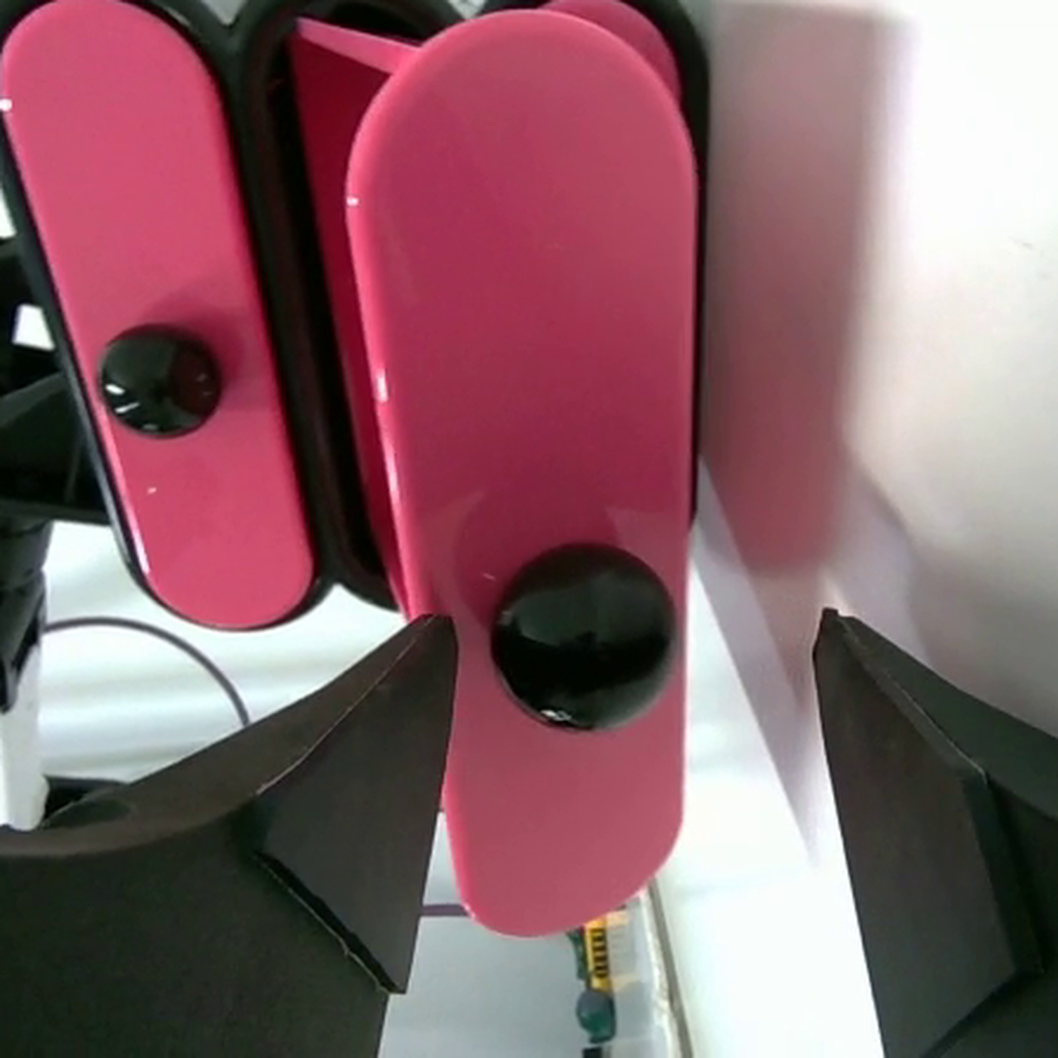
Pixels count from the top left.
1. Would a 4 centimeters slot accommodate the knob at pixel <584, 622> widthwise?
Yes.
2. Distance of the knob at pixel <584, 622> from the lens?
14.5 centimeters.
